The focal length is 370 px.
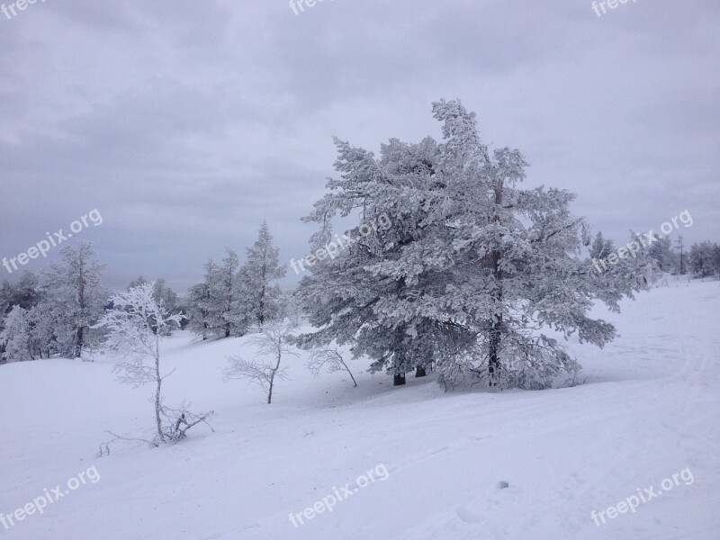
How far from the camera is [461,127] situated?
1003 centimetres

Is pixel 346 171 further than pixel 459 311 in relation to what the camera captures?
Yes

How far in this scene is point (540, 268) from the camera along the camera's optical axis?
33.3 ft

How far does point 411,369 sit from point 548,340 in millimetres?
4511

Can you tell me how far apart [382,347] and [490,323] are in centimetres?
346

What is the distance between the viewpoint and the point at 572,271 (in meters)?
9.48

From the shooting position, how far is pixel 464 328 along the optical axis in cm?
1120

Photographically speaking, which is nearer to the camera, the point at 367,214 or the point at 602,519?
the point at 602,519

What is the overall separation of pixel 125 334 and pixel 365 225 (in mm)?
7318

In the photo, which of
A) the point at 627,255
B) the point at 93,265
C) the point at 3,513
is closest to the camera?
the point at 3,513

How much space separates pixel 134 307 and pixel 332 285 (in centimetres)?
529

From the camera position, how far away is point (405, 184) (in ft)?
36.5

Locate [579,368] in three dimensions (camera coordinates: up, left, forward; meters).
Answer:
(-2.59, -5.76, 9.79)

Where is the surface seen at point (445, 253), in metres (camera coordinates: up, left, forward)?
(0.45, -2.29, 10.00)

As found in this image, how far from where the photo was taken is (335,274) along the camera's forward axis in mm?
11742

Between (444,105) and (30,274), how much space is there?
56.7 m

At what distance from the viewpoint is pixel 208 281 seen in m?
40.3

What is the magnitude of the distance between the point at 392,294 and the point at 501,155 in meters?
4.91

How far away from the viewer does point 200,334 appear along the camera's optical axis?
4141cm

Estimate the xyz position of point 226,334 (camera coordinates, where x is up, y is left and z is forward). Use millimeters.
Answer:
(-6554, 13612, 37906)

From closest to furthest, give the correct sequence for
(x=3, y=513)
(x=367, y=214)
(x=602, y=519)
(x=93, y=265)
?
(x=602, y=519), (x=3, y=513), (x=367, y=214), (x=93, y=265)

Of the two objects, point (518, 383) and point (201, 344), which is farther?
point (201, 344)

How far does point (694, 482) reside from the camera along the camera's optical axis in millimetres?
4559
